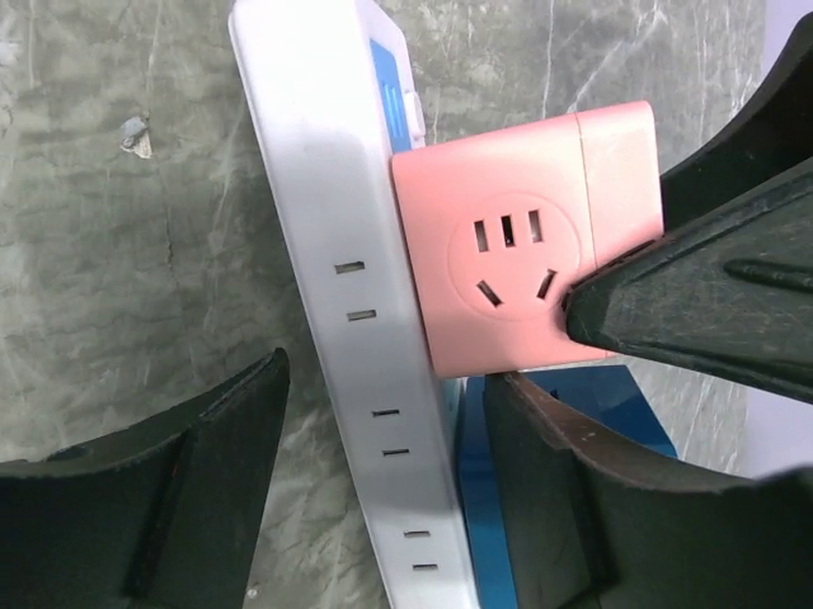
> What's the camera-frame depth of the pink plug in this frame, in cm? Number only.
11.2
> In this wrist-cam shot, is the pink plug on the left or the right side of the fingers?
right
